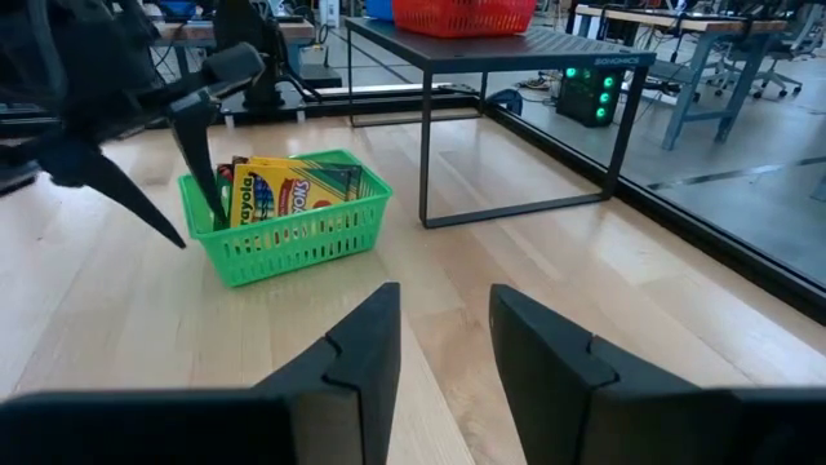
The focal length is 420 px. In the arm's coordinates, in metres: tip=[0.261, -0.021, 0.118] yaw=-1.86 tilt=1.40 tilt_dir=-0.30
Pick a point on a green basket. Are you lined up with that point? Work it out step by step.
Green basket: at (256, 251)
Going straight down, the gripper lands: below the picture
Gap right in the picture ≈ -0.124 m
Gap up in the picture ≈ 0.176 m
Picture right, in the arm's axes = (cos(yaw), sin(yaw)) = (cos(-1.86), sin(-1.86)) = (-0.285, -0.958)
Picture up, in the arm's axes = (-sin(yaw), cos(yaw)) = (0.958, -0.285)
Move = gap right * picture right + gap up * picture up = -0.124 * (-0.285, -0.958) + 0.176 * (0.958, -0.285) = (0.204, 0.069) m
Goal = tip + move = (0.261, -0.021) + (0.204, 0.069) = (0.465, 0.048) m
Distance to move = sqrt(0.204^2 + 0.069^2) = 0.215 m
Lined up (within 0.02 m)? 0.215 >= 0.02, so no
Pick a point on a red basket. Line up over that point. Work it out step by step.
Red basket: at (440, 18)
Going straight down, the gripper lands: below the picture
Gap right in the picture ≈ 0.018 m
Gap up in the picture ≈ 0.381 m
Picture right, in the arm's axes = (cos(yaw), sin(yaw)) = (cos(-1.86), sin(-1.86)) = (-0.285, -0.958)
Picture up, in the arm's axes = (-sin(yaw), cos(yaw)) = (0.958, -0.285)
Move = gap right * picture right + gap up * picture up = 0.018 * (-0.285, -0.958) + 0.381 * (0.958, -0.285) = (0.360, -0.126) m
Goal = tip + move = (0.261, -0.021) + (0.360, -0.126) = (0.621, -0.147) m
Distance to move = sqrt(0.360^2 + (-0.126)^2) = 0.381 m
Already lined up (within 0.02 m)? 0.381 >= 0.02, so no
